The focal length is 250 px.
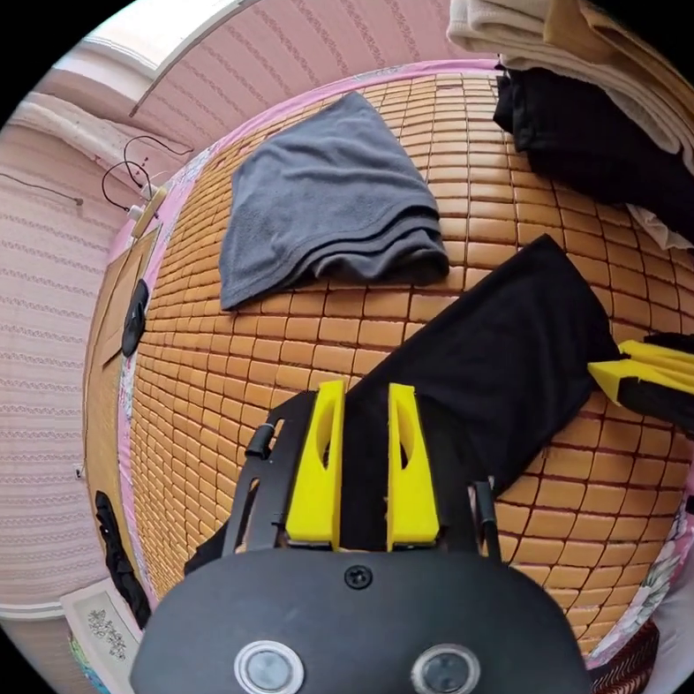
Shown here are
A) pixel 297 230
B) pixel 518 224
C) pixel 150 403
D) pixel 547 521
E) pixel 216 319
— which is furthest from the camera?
pixel 150 403

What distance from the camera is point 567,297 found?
154 mm

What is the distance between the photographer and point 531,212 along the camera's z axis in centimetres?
18.2

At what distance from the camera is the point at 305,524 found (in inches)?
2.22

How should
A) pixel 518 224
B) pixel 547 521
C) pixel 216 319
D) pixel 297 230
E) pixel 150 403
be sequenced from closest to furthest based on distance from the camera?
pixel 547 521
pixel 518 224
pixel 297 230
pixel 216 319
pixel 150 403

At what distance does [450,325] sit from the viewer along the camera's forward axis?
0.195m

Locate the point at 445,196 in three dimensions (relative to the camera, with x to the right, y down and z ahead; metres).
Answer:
(0.100, -0.164, 0.228)

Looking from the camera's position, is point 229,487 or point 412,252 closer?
point 412,252

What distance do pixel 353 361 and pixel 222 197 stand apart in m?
0.518

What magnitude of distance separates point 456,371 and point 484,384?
24 mm

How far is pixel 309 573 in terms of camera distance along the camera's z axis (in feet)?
0.129

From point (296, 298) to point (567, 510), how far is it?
1.134 ft

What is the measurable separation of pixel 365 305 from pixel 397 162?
0.173 meters

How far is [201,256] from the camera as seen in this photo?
17.63 inches

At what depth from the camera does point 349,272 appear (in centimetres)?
23.6

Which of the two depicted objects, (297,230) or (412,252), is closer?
(412,252)

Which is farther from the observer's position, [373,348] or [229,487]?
[229,487]

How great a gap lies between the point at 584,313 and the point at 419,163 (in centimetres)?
24.5

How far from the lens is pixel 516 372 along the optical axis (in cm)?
16.4

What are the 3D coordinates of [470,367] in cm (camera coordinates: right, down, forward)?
(9.7, 1.5, 18.1)

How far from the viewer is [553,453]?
142mm

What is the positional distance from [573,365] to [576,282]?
0.072 metres

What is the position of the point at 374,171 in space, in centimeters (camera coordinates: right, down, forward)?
(2.7, -20.2, 24.8)
